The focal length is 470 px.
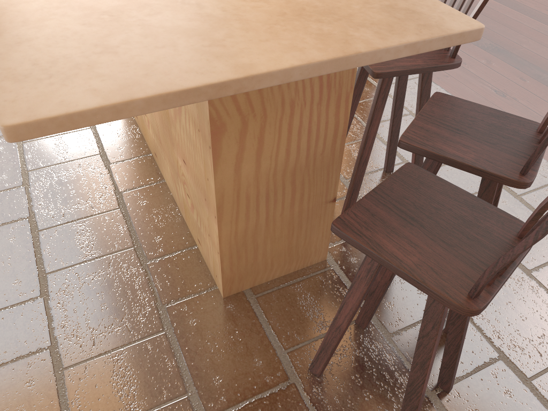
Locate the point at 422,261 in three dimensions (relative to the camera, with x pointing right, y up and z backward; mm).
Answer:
(371, -140, -1185)

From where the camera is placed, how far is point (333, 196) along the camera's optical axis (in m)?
2.01

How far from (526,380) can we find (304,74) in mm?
1565

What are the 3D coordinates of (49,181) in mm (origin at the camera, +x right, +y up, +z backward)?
(-1257, 133, -2658)

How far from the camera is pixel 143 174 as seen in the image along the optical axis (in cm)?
272

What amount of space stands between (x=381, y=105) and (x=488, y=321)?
1056 mm

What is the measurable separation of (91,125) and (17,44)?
1.19 ft

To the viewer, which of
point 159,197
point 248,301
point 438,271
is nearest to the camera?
point 438,271

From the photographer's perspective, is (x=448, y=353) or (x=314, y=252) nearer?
(x=448, y=353)

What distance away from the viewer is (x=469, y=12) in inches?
184

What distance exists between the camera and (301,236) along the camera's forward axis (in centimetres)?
209

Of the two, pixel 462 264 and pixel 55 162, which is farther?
pixel 55 162

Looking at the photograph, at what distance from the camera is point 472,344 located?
1982mm

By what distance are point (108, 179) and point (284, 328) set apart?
4.48 feet

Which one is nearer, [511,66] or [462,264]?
[462,264]

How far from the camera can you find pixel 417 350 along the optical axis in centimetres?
138

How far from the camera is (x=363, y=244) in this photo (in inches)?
48.1

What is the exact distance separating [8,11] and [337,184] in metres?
1.27

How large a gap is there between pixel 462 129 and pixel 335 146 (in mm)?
455

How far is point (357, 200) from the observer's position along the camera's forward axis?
261cm

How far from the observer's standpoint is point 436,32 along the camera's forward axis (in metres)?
1.22

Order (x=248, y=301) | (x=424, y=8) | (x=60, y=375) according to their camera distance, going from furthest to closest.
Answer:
(x=248, y=301) > (x=60, y=375) > (x=424, y=8)

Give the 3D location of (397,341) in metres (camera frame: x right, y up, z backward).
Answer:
(0.52, -0.57, -1.98)
